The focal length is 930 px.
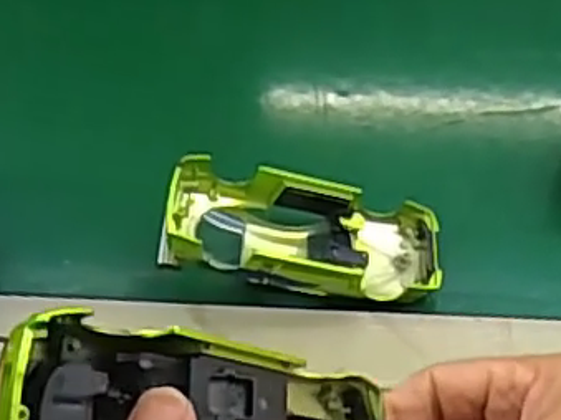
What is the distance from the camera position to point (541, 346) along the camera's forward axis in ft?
1.400

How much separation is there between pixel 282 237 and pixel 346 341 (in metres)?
0.069

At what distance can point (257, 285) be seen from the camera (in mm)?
473

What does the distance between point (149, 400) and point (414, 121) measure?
1.073 ft

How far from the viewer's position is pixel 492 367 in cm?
30.5

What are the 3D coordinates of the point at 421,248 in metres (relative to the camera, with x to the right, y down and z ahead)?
(0.071, 0.020, 0.468)

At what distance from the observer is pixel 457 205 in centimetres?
50.5

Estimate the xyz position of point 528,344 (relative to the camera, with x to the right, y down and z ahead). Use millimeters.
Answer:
(117, 63, 428)

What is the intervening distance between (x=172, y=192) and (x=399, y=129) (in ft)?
0.493

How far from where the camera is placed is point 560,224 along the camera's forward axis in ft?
1.656

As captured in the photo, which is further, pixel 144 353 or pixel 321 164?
pixel 321 164

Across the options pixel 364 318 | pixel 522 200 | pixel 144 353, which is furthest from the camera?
pixel 522 200

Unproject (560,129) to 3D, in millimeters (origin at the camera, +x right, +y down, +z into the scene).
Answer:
(157, -45, 518)

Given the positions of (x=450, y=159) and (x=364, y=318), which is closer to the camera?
(x=364, y=318)

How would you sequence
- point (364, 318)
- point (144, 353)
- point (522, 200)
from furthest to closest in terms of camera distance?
1. point (522, 200)
2. point (364, 318)
3. point (144, 353)

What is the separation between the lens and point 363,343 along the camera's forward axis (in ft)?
1.406

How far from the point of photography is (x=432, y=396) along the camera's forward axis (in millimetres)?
312

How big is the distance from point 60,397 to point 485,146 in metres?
0.339

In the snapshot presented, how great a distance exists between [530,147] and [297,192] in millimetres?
144

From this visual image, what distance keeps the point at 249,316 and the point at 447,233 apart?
0.426 ft

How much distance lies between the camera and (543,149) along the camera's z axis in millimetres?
513

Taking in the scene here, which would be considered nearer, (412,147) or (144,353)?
(144,353)

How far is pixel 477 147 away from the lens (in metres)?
0.513
